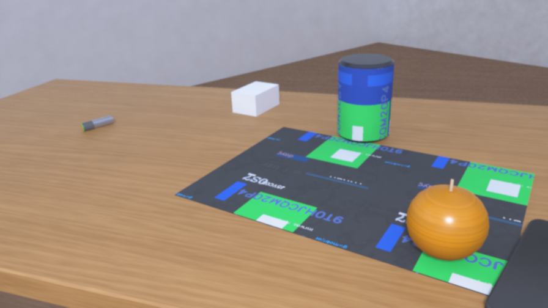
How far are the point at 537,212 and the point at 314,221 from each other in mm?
224

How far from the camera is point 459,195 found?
36.7 centimetres

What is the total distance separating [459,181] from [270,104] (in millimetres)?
360

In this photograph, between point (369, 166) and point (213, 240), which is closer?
point (213, 240)

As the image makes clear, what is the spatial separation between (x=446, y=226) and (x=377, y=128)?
27.2 cm

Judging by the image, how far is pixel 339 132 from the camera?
0.640 meters

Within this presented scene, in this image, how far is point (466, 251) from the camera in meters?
0.362

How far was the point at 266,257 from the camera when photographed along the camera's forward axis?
1.320 ft

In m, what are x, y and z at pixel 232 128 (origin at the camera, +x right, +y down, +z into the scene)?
(-0.065, -0.041, 0.701)

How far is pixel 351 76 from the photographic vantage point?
1.930 ft

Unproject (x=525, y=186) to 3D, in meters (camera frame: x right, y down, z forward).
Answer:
(0.278, 0.036, 0.497)

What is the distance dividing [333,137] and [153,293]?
361 millimetres

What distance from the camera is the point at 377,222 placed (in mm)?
445

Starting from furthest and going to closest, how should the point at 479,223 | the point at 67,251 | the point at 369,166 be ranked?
the point at 369,166 > the point at 67,251 > the point at 479,223

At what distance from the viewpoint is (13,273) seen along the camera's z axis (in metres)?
0.399

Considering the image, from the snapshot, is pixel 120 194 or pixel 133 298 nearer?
pixel 133 298

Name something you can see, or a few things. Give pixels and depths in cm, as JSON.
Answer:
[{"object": "block", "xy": [255, 98], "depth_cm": 73.2}, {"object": "battery", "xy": [96, 123], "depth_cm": 71.6}, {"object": "can", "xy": [364, 97], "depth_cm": 59.2}]

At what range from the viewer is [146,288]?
1.218 feet
